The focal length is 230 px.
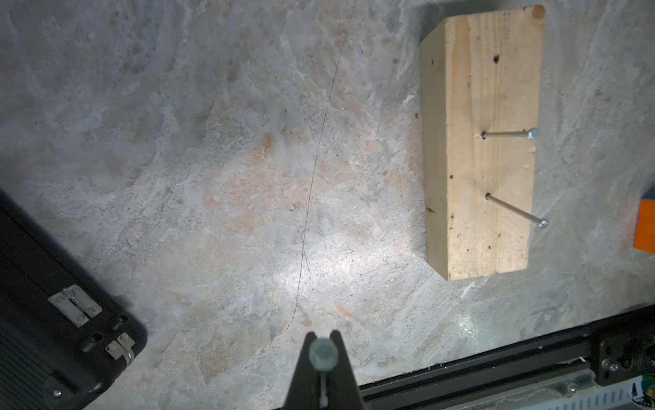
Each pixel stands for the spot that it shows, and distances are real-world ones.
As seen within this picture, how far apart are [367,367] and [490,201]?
0.714 ft

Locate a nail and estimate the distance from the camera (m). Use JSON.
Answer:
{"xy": [323, 352], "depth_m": 0.079}

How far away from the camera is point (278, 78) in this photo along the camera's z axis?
205mm

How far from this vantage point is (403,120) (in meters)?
0.217

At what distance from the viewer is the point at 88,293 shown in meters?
0.215

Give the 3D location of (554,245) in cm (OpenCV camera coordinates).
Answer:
(25.8, 3.7, 25.4)

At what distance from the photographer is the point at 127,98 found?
204mm

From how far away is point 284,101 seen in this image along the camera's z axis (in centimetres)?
20.9

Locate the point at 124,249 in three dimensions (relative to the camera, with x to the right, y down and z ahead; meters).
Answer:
(-0.198, 0.037, 0.229)

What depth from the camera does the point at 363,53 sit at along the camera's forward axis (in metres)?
0.204

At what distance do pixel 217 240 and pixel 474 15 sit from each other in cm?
27.9

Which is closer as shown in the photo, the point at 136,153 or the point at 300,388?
the point at 300,388

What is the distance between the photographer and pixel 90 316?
0.205m

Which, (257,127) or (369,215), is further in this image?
(369,215)

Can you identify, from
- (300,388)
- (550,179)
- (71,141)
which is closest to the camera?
(300,388)

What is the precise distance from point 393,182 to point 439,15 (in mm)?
141

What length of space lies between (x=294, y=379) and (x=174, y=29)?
256 mm

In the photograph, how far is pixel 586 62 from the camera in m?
0.216
